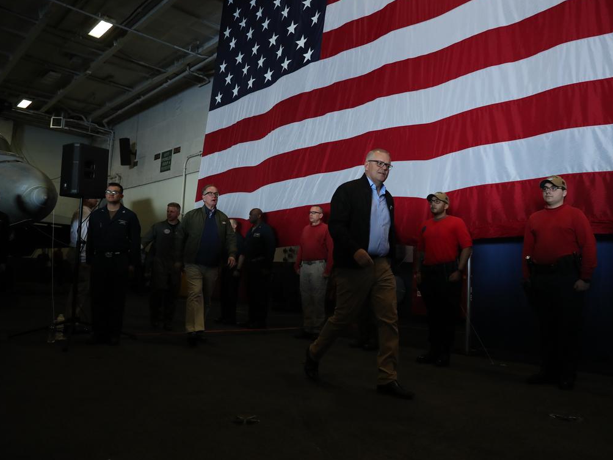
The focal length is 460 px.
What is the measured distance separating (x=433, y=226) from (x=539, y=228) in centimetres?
79

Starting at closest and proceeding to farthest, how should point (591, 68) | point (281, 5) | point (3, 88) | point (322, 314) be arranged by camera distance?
point (591, 68) → point (322, 314) → point (281, 5) → point (3, 88)

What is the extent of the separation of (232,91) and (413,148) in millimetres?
3117

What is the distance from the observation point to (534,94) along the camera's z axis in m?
3.44

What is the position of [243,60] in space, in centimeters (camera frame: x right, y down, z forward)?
(-84, -224, 617)

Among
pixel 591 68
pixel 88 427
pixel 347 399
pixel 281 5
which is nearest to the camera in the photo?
pixel 88 427

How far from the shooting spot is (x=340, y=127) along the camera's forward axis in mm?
4674

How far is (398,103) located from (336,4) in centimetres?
161

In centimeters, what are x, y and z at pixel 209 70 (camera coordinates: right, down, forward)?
(-229, -377, 1099)

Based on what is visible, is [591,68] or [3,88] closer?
[591,68]

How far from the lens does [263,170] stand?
5.37m

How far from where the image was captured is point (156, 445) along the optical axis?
1716mm

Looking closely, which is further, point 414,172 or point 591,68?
point 414,172

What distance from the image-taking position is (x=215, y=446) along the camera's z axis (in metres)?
1.71

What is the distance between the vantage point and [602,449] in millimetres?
1824

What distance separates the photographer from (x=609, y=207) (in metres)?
3.00

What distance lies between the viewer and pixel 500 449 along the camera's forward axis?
179cm

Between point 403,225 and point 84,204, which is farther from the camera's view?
point 84,204

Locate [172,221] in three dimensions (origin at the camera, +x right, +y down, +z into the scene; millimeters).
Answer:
(-1629, -104, 5661)

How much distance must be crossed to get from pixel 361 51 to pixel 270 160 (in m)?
1.52

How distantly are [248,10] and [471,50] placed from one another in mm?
3575

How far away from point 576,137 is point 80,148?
3883 millimetres

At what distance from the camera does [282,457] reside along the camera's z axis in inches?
64.9
